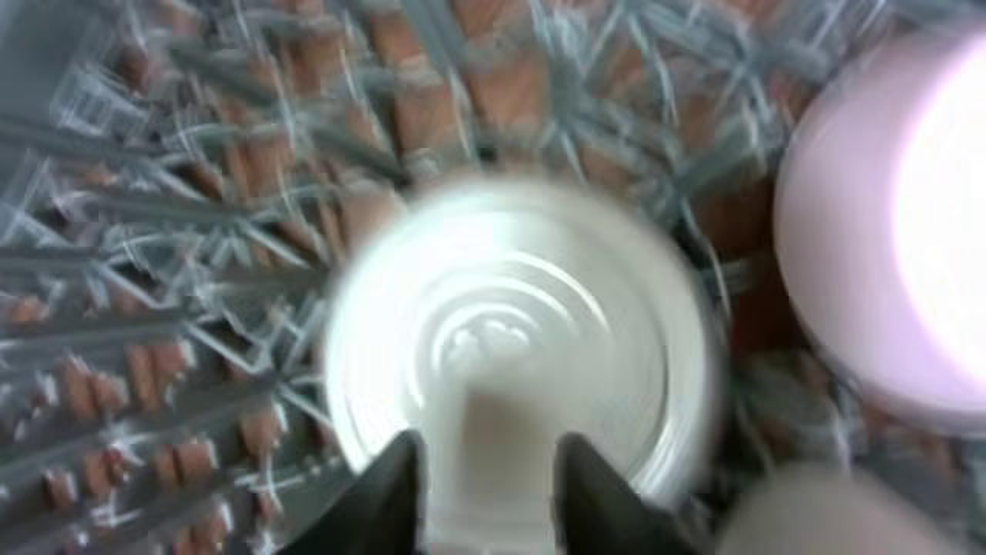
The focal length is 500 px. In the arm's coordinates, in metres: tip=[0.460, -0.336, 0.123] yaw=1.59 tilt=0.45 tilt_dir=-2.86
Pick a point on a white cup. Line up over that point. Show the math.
White cup: at (524, 339)
Where the gripper would land: (501, 421)
Offset right in the picture ≈ 0.005 m
Offset up in the picture ≈ 0.020 m
Picture right, in the arm's axes = (cos(yaw), sin(yaw)) = (cos(1.59), sin(1.59)) = (-0.019, 1.000)
Picture up, in the arm's axes = (-sin(yaw), cos(yaw)) = (-1.000, -0.019)
Move = offset right × picture right + offset up × picture up = 0.005 × (-0.019, 1.000) + 0.020 × (-1.000, -0.019) = (-0.020, 0.005) m
Goal = tip + move = (0.460, -0.336) + (-0.020, 0.005) = (0.440, -0.331) m
Length of the move = √((-0.020)² + 0.005²) = 0.021 m
Lined up already (within 0.02 m)? 0.021 ≥ 0.02, so no
